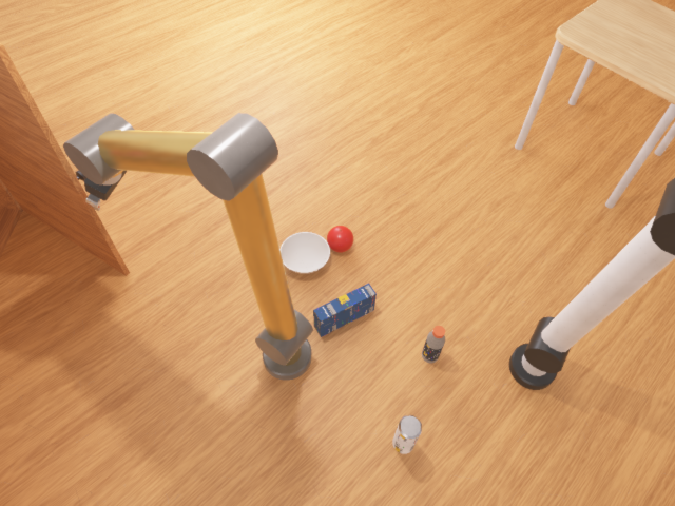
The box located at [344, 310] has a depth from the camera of one hundred thirty-eight centimetres.
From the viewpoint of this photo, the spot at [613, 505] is one hundred eighteen centimetres away.
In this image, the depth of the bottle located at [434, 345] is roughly one hundred thirty centimetres.
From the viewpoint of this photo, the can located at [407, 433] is one hundred fifteen centimetres away.
